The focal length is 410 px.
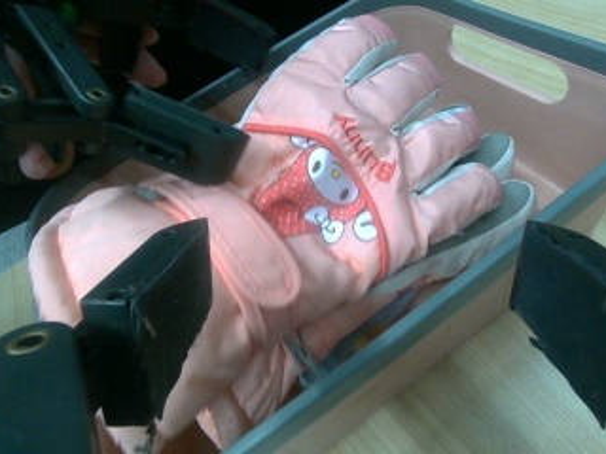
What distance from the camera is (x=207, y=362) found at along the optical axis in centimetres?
12.5

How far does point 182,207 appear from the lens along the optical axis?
0.144m

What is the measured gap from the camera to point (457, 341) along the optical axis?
193mm

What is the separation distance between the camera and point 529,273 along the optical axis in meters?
0.085

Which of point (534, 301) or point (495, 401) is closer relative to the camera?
point (534, 301)

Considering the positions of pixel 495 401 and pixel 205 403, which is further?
pixel 495 401

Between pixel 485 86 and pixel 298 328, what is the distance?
18.9cm

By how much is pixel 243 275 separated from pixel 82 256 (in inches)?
2.07

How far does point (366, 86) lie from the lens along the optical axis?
6.69 inches

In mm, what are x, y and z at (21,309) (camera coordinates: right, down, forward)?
(-208, 61, 313)

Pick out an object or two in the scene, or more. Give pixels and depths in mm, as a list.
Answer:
- top glove [338, 190]: 152 mm

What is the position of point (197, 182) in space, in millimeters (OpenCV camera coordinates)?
(-36, -15, 143)

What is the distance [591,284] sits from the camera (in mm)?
68

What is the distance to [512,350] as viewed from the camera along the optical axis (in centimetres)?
19.5

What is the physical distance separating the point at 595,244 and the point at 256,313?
0.091 m

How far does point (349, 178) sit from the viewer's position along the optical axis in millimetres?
153

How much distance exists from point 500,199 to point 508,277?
0.036 meters

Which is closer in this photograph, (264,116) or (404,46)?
(264,116)
